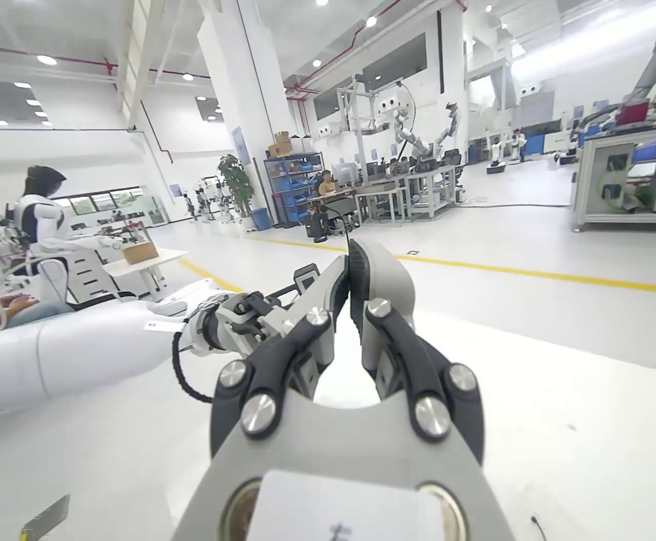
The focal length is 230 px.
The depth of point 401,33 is 5.59 m.
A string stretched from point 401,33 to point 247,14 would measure 3.57 m.
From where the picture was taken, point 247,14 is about 4.22 m away.
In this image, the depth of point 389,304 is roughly 0.09 m.
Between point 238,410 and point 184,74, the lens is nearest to point 238,410.
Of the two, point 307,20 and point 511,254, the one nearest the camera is point 511,254.
